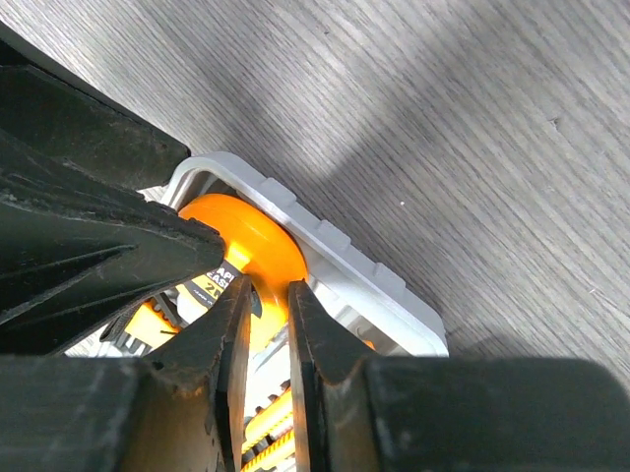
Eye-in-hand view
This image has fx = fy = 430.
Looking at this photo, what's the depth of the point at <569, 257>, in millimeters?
approx. 145 millimeters
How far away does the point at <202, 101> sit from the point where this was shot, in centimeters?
approx. 16.3 centimeters
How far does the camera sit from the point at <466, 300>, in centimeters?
approx. 16.4 centimeters
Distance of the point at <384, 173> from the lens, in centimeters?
approx. 15.2 centimeters
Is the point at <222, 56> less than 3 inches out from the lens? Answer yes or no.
no
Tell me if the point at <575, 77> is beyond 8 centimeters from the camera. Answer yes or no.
yes
